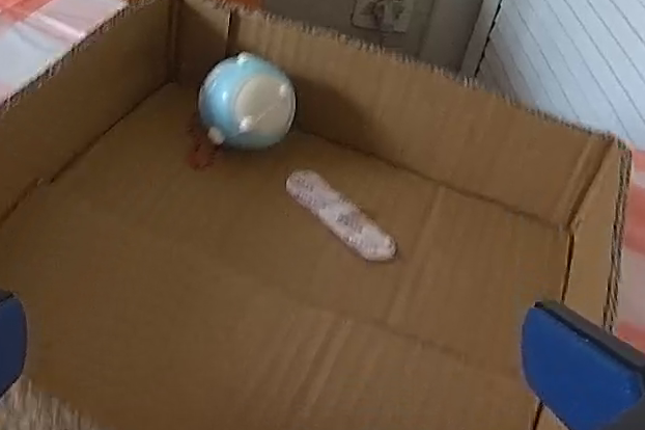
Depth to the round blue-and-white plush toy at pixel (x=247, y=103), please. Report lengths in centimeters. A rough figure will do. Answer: Depth: 37 centimeters.
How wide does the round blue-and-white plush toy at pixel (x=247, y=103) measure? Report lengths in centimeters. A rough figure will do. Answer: Just about 5 centimeters.
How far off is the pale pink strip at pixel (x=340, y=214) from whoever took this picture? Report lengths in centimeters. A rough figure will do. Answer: About 37 centimeters from the camera.
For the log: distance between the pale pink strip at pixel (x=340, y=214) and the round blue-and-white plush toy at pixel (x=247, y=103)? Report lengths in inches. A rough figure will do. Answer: Around 3 inches.
